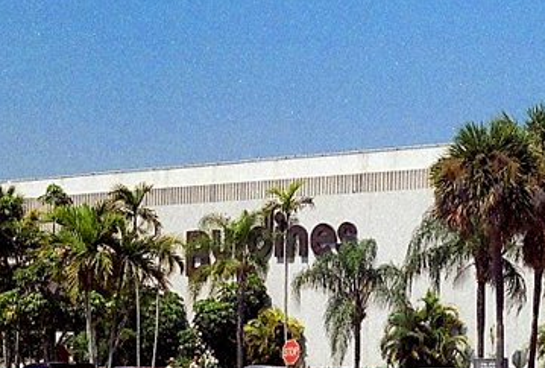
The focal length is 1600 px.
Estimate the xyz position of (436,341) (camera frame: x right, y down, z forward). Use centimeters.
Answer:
(700, 671, 6798)

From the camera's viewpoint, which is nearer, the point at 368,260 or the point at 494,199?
the point at 494,199

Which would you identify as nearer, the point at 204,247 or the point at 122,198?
the point at 122,198

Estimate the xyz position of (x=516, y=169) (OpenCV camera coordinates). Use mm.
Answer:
(7106, -423, 46308)

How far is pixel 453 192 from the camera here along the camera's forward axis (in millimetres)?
47156

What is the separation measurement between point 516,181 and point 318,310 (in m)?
31.7

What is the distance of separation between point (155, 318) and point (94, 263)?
20883 mm

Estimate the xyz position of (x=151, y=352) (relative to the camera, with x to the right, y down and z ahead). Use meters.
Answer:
(-5.69, 7.87, 75.21)

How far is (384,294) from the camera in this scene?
72.6m

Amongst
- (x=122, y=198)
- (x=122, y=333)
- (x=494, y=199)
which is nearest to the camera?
(x=494, y=199)

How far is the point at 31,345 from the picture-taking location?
59.3 metres

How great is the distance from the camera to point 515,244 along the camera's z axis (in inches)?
2038

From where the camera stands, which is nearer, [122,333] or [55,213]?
[55,213]

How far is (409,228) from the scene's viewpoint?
244 feet

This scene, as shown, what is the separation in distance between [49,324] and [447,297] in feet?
70.6

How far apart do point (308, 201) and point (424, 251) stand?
6.77 m

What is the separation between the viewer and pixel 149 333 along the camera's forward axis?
74370mm

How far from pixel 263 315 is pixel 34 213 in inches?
647

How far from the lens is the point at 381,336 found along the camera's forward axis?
73456 millimetres

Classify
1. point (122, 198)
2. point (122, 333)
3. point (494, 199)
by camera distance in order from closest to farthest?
point (494, 199), point (122, 198), point (122, 333)

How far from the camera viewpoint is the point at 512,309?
231 ft

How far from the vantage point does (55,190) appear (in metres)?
60.4

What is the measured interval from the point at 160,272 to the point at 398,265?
892 inches
